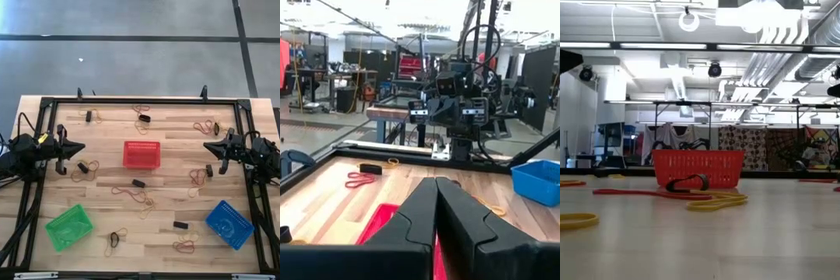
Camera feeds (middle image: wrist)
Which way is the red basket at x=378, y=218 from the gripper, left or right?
left
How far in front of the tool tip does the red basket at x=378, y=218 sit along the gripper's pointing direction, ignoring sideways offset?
about 239 millimeters
